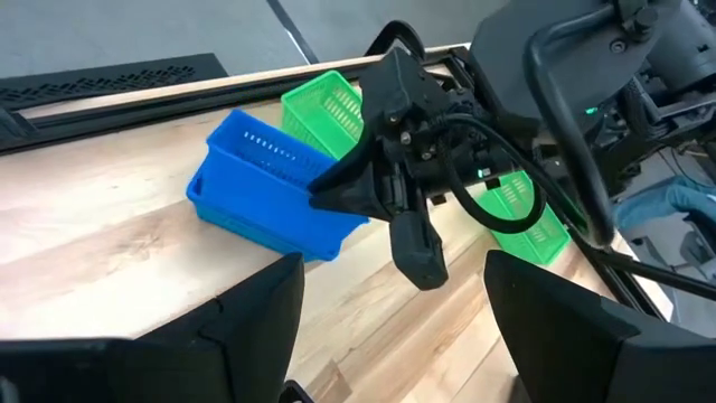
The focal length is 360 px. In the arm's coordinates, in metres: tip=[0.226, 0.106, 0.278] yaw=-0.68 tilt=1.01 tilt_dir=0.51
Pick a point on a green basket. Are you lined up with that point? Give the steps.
Green basket: at (321, 122)
Where the gripper would land if lowered vertically: (208, 373)
Error right in the picture: about 0.083 m
Error up in the picture: about 0.337 m
Picture right, in the arm's axes = (cos(yaw), sin(yaw)) = (cos(-0.68), sin(-0.68)) = (0.778, -0.629)
Picture up, in the arm's axes = (-sin(yaw), cos(yaw)) = (0.629, 0.778)
Move = error right * picture right + error up * picture up = 0.083 * (0.778, -0.629) + 0.337 * (0.629, 0.778) = (0.277, 0.210) m
Goal = tip + move = (0.226, 0.106) + (0.277, 0.210) = (0.503, 0.316) m
Length of the move = sqrt(0.277^2 + 0.210^2) = 0.348 m
Lined up (within 0.02 m)? 0.348 >= 0.02, so no
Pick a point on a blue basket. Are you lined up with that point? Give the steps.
Blue basket: at (247, 191)
Where the gripper would land if lowered vertically: (208, 373)
Error right in the picture: about -0.013 m, ignoring height (the point only appears right of the landing spot because of the viewpoint)
Error up in the picture: about 0.140 m
Picture right, in the arm's axes = (cos(yaw), sin(yaw)) = (cos(-0.68), sin(-0.68)) = (0.778, -0.629)
Picture up, in the arm's axes = (-sin(yaw), cos(yaw)) = (0.629, 0.778)
Move = error right * picture right + error up * picture up = -0.013 * (0.778, -0.629) + 0.140 * (0.629, 0.778) = (0.078, 0.117) m
Goal = tip + move = (0.226, 0.106) + (0.078, 0.117) = (0.304, 0.223) m
Length of the move = sqrt(0.078^2 + 0.117^2) = 0.141 m
Lined up (within 0.02 m)? 0.141 >= 0.02, so no
